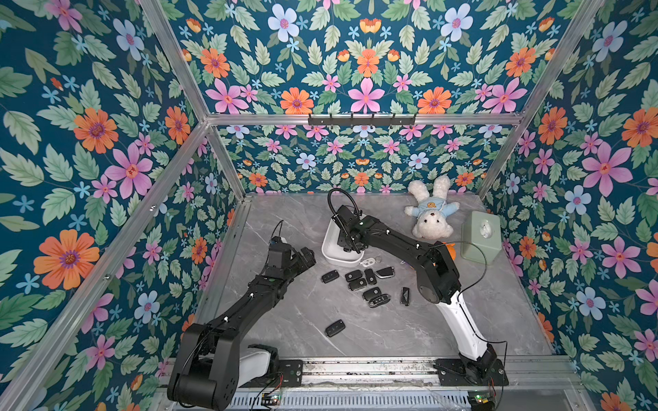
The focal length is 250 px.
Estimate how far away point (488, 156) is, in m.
1.101
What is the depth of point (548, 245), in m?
0.866
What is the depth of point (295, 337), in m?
0.823
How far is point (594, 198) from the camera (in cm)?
70.3
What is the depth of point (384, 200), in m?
1.229
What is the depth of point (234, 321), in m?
0.478
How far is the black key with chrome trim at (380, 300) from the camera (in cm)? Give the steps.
Endpoints: (369, 305), (392, 296)
Real size: about 8.8 cm
Size in pixels = sqrt((392 - 369)^2 + (305 - 296)^2) = 25 px
Depth = focal length * real size / size in pixels = 250 * 8.8 / 25 = 88.0 cm
